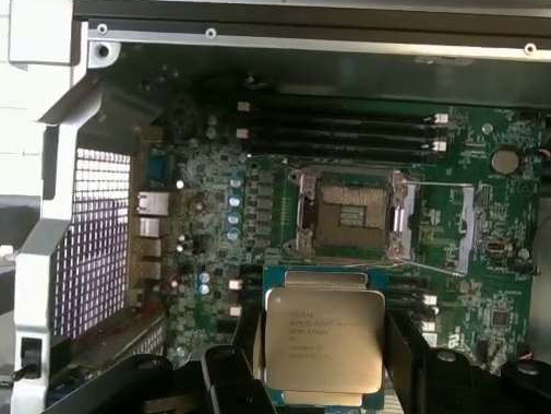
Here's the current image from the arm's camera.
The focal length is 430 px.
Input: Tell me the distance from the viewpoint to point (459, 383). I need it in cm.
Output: The depth is 9 cm.
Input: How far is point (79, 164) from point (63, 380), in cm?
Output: The distance is about 11 cm.
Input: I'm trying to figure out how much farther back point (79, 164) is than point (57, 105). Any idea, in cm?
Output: Close to 4 cm.
